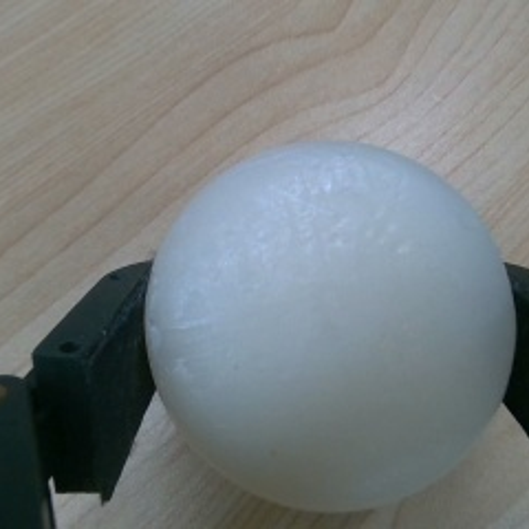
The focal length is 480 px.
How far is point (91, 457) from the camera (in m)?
0.069
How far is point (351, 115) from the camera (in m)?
0.146
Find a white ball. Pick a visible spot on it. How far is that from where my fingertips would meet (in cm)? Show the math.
Where the fingertips would meet: at (309, 296), depth ≈ 11.4 cm
White ball: at (331, 314), depth ≈ 7.0 cm
Ahead = object depth - fingertip depth = 7.0 - 11.4 = -4.4 cm
Right of the fingertips ≈ 0.0 cm
Down from the fingertips ≈ 0.0 cm
Distance = √(ahead² + right² + down²) = √((-4.4)² + 0.0² + 0.0²) = 4.4 cm
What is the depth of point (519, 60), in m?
0.149
